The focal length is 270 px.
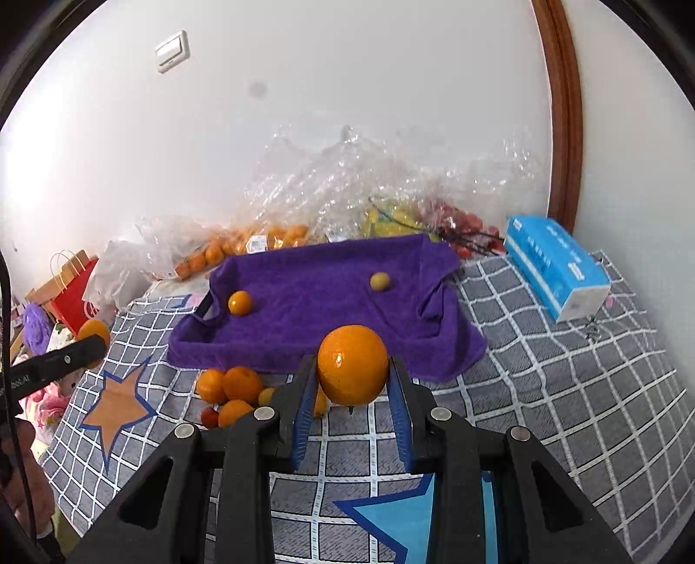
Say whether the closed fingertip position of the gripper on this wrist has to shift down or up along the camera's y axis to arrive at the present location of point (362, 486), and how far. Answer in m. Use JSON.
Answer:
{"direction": "down", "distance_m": 0.112}

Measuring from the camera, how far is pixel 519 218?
1.006 ft

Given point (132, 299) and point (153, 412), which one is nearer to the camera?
point (153, 412)

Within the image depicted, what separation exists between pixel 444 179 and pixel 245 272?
0.377 metres

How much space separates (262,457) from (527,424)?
210 millimetres

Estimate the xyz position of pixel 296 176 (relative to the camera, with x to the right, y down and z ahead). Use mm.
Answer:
(-102, -216, 446)

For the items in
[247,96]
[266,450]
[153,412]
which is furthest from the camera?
[247,96]

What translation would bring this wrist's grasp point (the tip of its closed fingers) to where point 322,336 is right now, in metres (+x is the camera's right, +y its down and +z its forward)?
(-0.036, 0.010, 0.174)

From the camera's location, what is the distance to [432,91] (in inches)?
14.61

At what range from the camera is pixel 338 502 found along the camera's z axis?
159 millimetres

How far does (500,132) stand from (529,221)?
251mm

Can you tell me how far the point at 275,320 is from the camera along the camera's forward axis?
0.337 m

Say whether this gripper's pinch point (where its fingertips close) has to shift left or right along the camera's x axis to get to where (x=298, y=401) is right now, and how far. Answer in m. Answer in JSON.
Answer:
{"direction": "left", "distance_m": 0.018}

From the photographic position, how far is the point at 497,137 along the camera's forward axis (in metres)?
0.408

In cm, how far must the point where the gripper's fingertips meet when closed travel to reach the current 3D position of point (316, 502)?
13.0

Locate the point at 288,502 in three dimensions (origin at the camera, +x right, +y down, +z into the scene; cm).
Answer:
(-5.0, 16.2, 16.0)

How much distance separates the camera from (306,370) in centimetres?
10.2

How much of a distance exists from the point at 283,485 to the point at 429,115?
578 mm

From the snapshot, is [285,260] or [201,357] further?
[285,260]

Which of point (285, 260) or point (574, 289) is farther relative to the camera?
point (285, 260)

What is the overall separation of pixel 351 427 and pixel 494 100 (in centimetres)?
58.2

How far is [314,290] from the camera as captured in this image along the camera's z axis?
0.373 m

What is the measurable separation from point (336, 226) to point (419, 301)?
20.1cm

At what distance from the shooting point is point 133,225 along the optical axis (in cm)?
55.5

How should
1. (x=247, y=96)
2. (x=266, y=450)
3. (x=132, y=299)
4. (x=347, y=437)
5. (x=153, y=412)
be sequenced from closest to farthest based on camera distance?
1. (x=266, y=450)
2. (x=347, y=437)
3. (x=153, y=412)
4. (x=247, y=96)
5. (x=132, y=299)

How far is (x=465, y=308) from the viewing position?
11.73 inches

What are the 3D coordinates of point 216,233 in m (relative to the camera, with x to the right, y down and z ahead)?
(-0.295, -0.136, 0.519)
